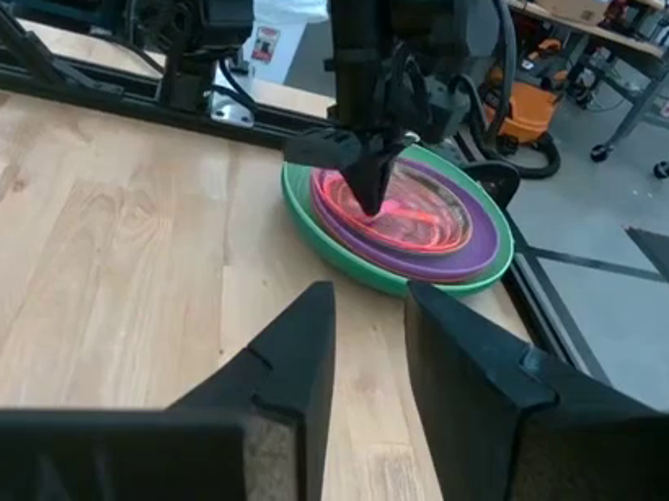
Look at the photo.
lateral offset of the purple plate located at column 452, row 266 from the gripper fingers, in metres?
Right 0.115 m.
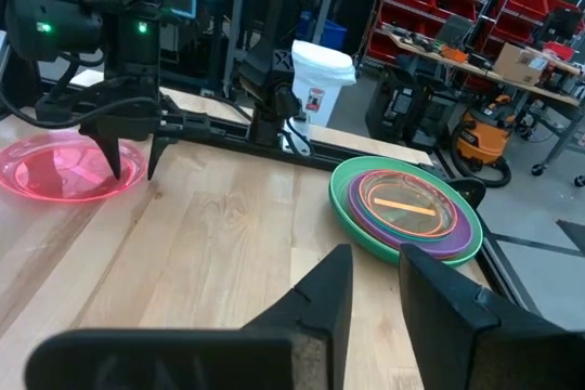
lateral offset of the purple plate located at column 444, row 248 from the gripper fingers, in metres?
Right 0.135 m.
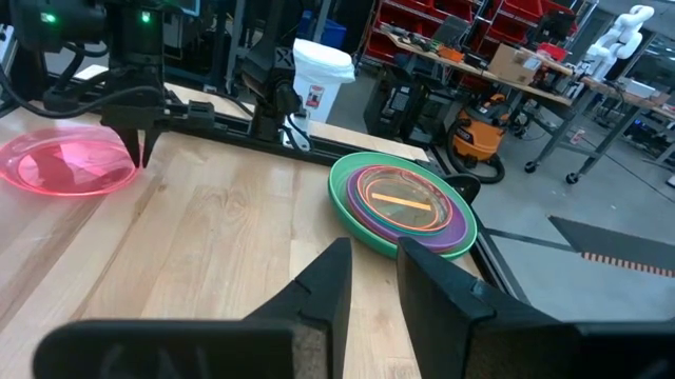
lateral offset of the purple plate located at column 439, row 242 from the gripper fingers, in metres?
Right 0.131 m.
